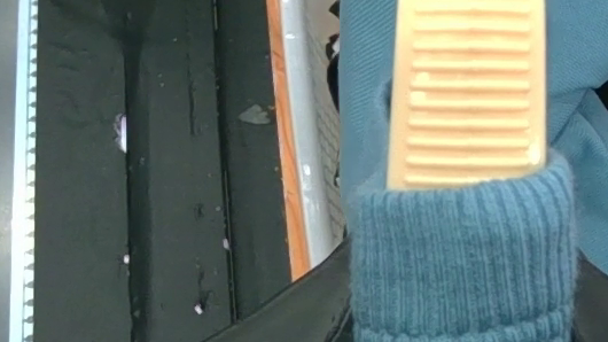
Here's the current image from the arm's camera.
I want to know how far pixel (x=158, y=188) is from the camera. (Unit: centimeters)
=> around 52.1 cm
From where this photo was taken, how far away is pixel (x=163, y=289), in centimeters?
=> around 50.2 cm
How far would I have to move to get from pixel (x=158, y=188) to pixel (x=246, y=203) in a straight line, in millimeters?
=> around 57 mm
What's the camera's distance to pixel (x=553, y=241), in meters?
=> around 0.080 m
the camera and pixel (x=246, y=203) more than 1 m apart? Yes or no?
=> no
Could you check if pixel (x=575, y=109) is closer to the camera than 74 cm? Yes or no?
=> yes
